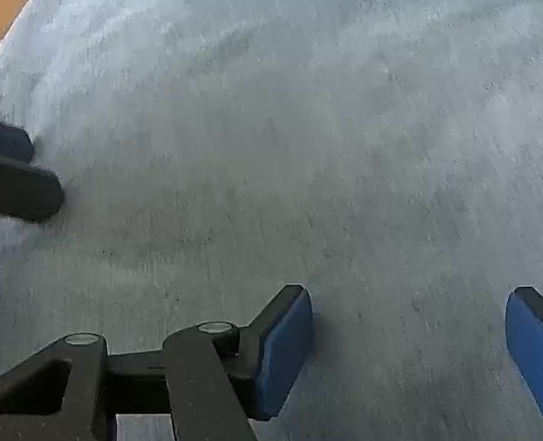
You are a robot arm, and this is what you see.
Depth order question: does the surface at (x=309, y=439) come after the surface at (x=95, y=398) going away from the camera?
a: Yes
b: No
a
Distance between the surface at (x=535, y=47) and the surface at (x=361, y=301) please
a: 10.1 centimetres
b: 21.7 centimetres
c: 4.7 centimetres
a
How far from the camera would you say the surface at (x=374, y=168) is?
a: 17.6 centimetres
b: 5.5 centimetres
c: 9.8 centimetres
a
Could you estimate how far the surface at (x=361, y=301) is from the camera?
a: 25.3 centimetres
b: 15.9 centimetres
b
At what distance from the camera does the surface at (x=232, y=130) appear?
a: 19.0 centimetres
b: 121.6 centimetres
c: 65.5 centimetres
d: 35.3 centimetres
a
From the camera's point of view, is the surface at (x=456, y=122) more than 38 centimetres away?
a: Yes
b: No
b
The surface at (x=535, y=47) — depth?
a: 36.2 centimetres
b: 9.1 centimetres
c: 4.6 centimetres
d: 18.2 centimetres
d
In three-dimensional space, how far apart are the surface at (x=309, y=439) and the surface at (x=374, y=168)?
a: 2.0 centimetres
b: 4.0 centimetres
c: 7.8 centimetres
c
